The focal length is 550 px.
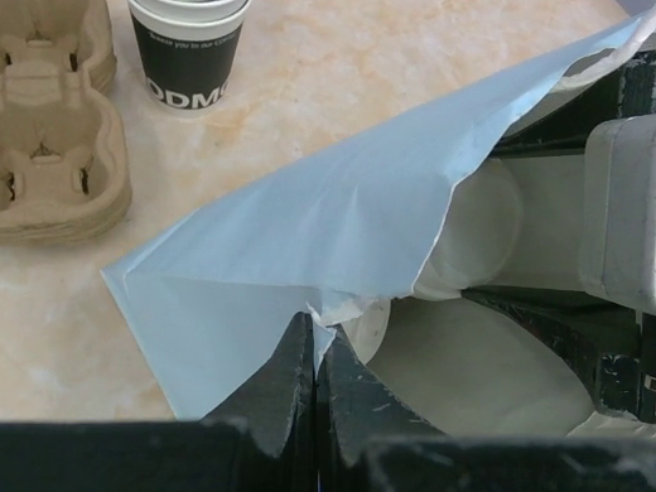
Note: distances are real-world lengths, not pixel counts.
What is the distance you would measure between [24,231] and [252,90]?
0.796 ft

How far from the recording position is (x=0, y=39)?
1.342 ft

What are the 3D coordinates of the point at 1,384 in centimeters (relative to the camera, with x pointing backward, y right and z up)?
(-33.3, -20.4, -8.7)

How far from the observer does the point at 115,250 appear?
1.281ft

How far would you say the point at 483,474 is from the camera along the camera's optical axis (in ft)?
0.104

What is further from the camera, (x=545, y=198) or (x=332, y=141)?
(x=332, y=141)

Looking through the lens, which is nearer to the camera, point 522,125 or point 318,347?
point 318,347

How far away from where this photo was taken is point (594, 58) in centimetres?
16.8

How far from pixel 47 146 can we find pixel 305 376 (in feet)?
1.132

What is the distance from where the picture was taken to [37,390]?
33.6 centimetres

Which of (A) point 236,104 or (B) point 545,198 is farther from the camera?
(A) point 236,104

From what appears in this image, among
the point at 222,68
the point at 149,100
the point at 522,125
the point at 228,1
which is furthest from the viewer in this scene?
the point at 149,100

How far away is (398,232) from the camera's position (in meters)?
0.143

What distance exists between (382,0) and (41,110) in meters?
0.379

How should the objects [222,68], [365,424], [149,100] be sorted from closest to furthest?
1. [365,424]
2. [222,68]
3. [149,100]

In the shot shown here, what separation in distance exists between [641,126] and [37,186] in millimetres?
364

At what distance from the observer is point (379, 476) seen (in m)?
0.033

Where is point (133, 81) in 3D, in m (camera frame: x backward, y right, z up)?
(-0.460, -0.165, 0.139)

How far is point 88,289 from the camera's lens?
373mm

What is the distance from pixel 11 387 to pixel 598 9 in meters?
0.734

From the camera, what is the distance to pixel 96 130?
0.367 m

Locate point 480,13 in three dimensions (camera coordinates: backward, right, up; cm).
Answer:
(-61.4, 16.9, 25.9)

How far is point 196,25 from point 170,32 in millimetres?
19
